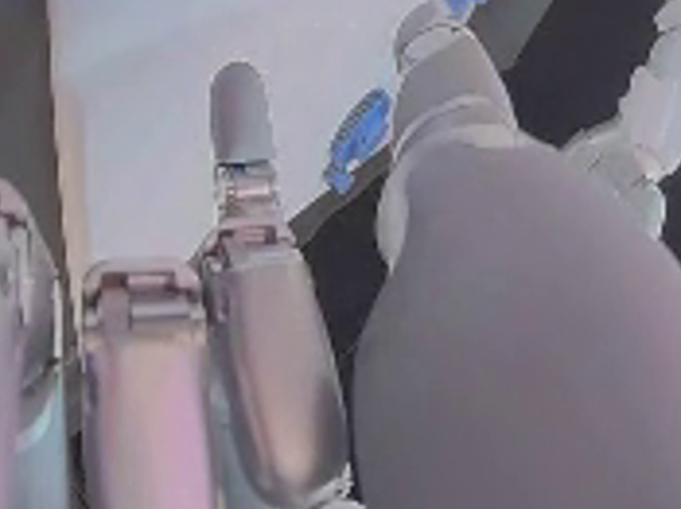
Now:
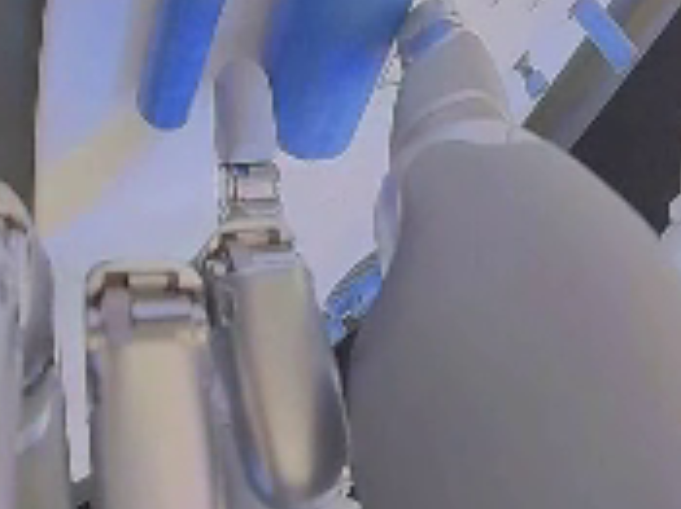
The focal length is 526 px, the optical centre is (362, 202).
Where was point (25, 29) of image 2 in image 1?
out of view
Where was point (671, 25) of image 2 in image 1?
out of view
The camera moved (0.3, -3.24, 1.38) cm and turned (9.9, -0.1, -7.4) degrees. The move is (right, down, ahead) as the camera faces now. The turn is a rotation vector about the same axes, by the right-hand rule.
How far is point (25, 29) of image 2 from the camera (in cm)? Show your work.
In image 1: out of view, so can't triangulate
Depth by eye ~ 9.6 cm
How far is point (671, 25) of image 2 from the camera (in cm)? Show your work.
In image 1: out of view, so can't triangulate
Depth by eye ~ 67.0 cm
